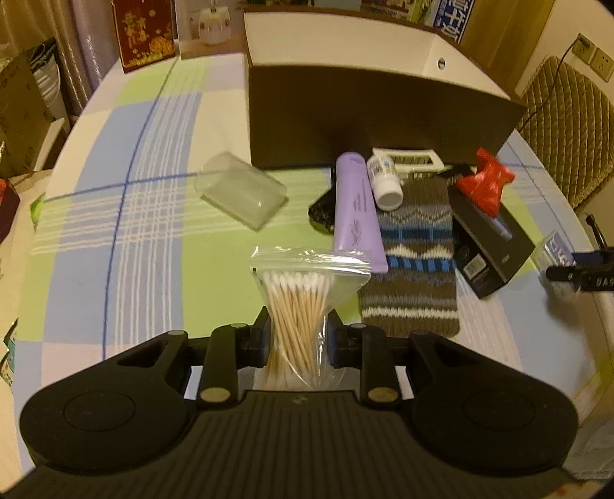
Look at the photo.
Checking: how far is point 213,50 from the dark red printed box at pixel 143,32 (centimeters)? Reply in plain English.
My estimate is 14.1 cm.

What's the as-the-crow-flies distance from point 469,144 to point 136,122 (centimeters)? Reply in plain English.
~44.1 cm

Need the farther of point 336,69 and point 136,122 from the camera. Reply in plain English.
Point 136,122 sits farther back.

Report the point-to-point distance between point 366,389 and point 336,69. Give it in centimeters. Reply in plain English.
Roughly 22.5 cm in a straight line.

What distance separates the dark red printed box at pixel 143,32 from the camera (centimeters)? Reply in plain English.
Roughly 34.6 cm.

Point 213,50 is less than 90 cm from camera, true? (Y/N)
Y

